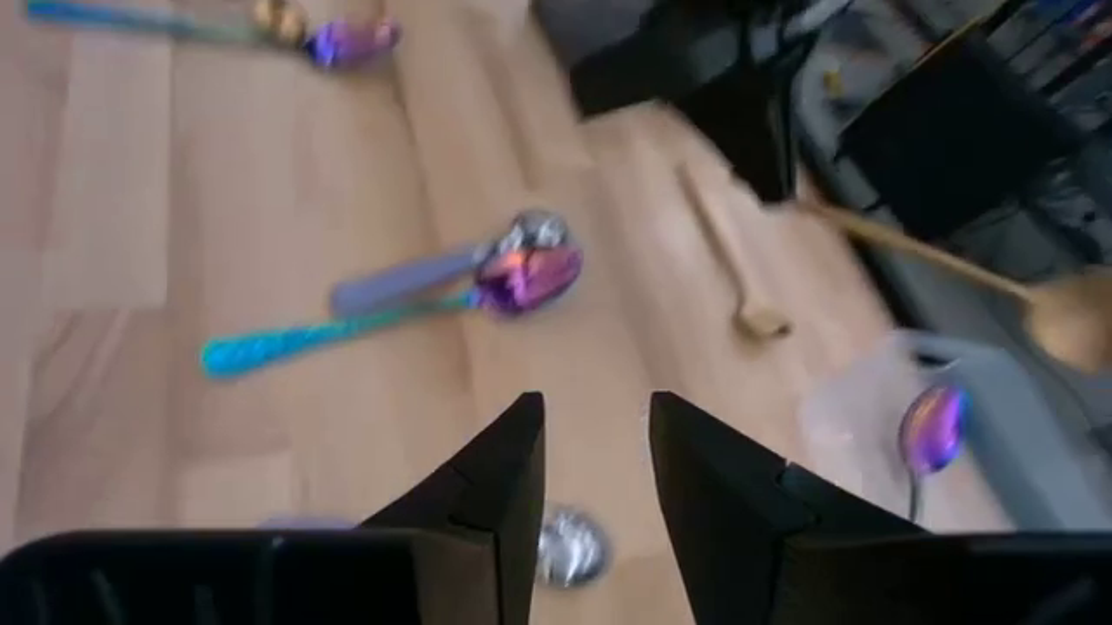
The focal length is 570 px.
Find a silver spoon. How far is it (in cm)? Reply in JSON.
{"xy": [569, 547], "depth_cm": 27.3}
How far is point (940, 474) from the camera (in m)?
0.412
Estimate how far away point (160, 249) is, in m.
0.272
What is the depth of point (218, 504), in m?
0.230
